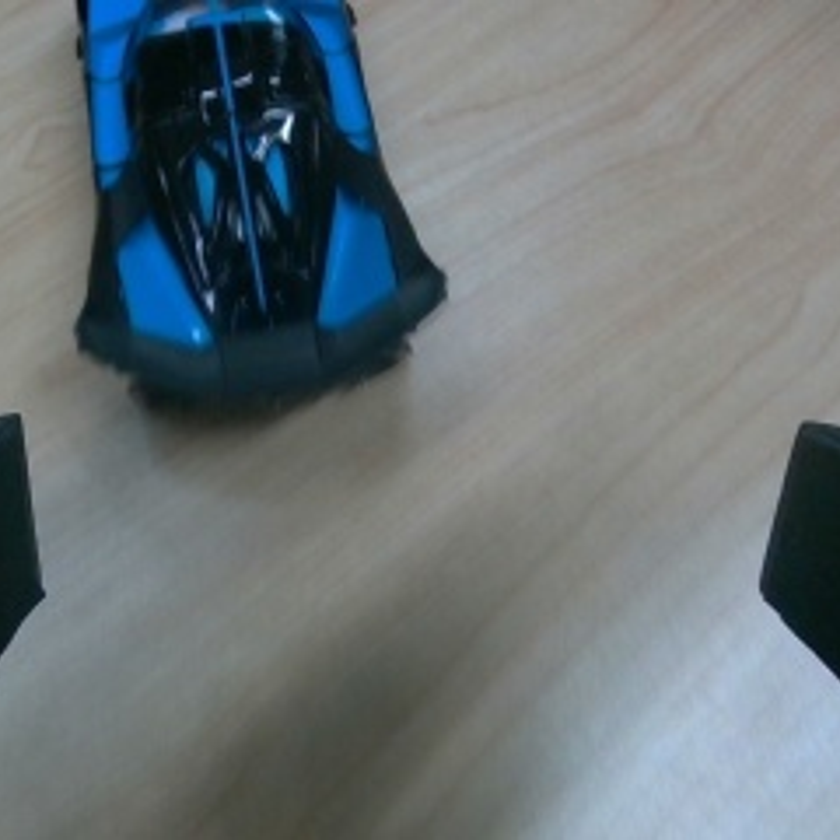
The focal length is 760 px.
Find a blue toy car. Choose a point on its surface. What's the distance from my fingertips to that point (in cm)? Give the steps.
Where the fingertips would meet: pixel (393, 471), depth ≈ 11.4 cm
Blue toy car: pixel (264, 285), depth ≈ 14.8 cm
Forward = object depth − fingertip depth = 14.8 − 11.4 = 3.4 cm
Right of the fingertips ≈ -2.2 cm
Down from the fingertips ≈ -3.4 cm
Distance = √(forward² + right² + down²) = √(3.4² + (-2.2)² + (-3.4)²) = 5.3 cm
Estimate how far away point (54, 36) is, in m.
0.212
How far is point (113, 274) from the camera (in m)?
0.149
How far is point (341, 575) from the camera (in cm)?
15.3
